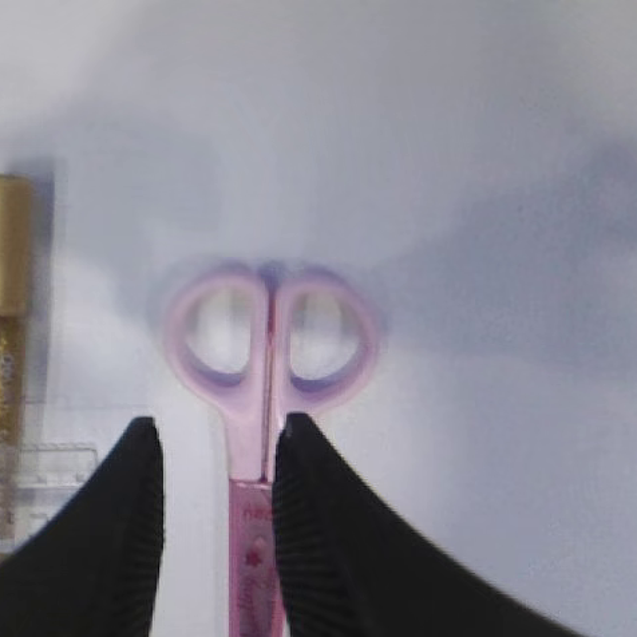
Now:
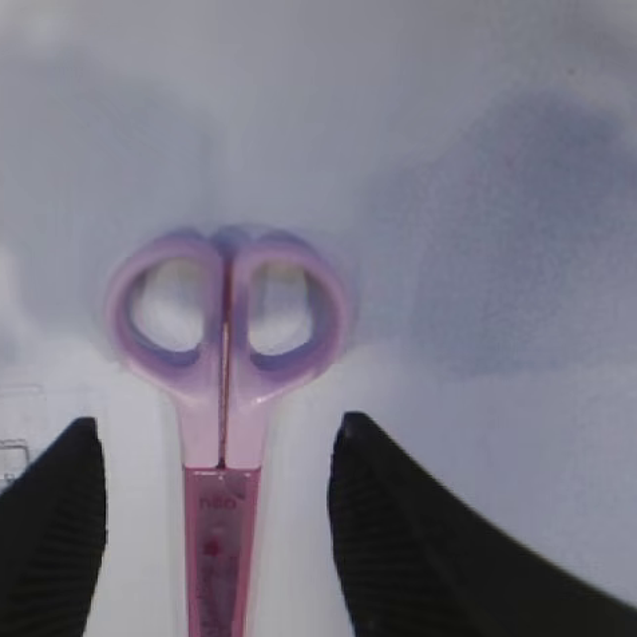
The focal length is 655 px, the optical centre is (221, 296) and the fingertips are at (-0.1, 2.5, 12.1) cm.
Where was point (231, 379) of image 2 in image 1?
[273, 399]
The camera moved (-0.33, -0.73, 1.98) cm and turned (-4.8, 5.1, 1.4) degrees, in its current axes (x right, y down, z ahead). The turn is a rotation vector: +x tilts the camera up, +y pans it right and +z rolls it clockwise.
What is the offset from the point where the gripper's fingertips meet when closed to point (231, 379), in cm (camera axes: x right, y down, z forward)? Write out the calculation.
In image 1: (273, 399)
Lens distortion: small
With the camera's turn undone = (273, 399) rotated by (4.8, -5.1, -1.4) degrees = (216, 343)
Parallax in y = 343 - 379 = -36 px
Pixels from centre = 343 - 296 = 47 px
Depth = (focal length * move down - pixels from centre * move ahead) / parallax = (655 * (-0.73) - 47 * 1.98) / (-36) = (-478.15 - 93.06) / (-36) = -571.21 / (-36) = 15.9 cm
Right of the camera = (x - centre x) * depth / focal length = (231 - 221) * 15.9 / 655 = 0.2 cm
Down from the camera = (y - centre y) * depth / focal length = (379 - 296) * 15.9 / 655 = 2.0 cm
From the fingertips = (right, down, depth) - fingertips = (0.2, 2.0, 15.9) - (-0.1, 2.5, 12.1) = (0.3, -0.5, 3.8) cm
Would closing now pinch that exact spot? no
